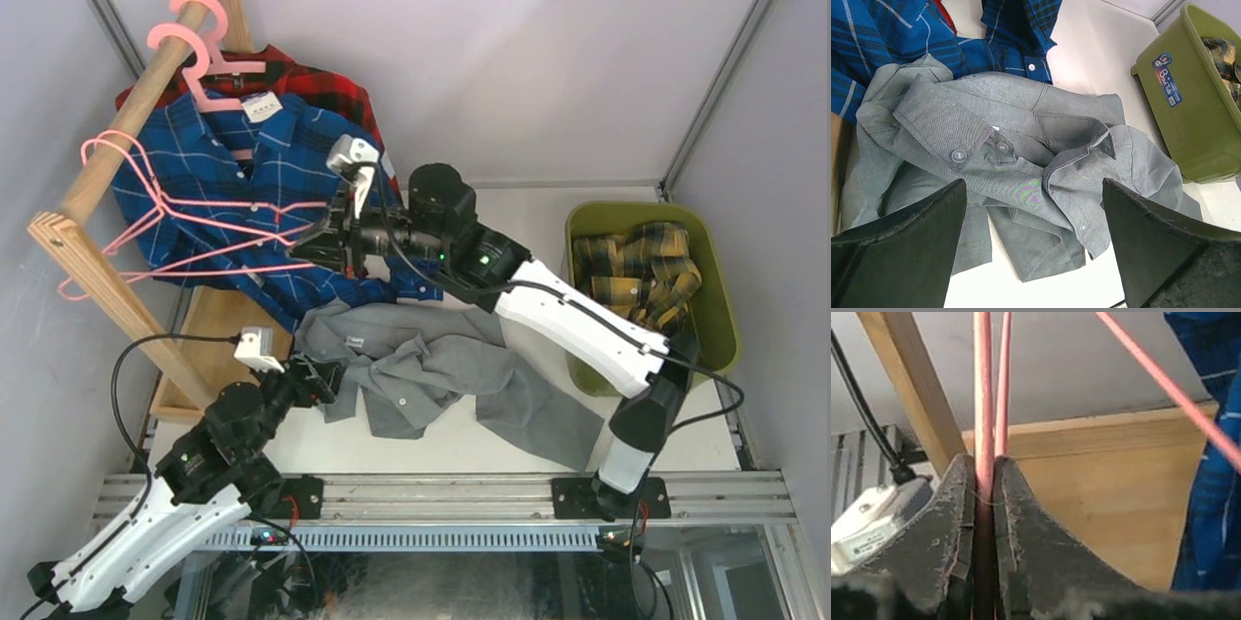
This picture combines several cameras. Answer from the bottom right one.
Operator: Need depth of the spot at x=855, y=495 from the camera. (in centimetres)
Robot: Looks like 70.3 centimetres.
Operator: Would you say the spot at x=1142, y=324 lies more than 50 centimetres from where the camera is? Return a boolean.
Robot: true
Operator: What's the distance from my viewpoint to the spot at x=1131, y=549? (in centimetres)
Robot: It's 61.4 centimetres away.
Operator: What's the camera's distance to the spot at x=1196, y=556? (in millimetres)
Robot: 490 millimetres or so.
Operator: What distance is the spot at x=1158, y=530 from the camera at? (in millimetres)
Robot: Close to 623 millimetres.
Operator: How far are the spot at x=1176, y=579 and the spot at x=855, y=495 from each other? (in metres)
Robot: Looks like 0.395 metres.
